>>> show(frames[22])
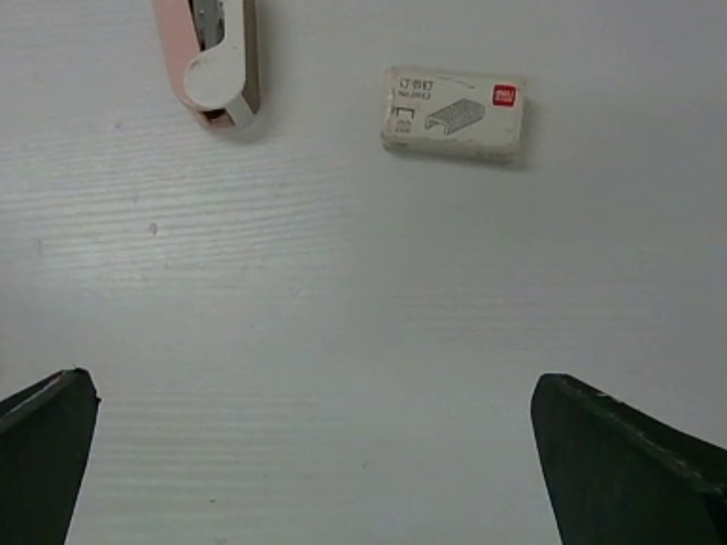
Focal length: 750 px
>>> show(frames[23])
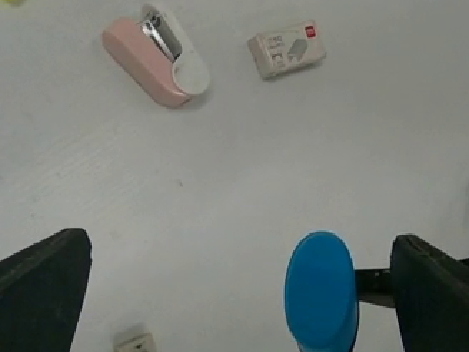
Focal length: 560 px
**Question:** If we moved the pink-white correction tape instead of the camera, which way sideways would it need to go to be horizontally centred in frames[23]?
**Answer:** Right

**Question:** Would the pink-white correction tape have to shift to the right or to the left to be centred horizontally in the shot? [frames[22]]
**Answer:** Right

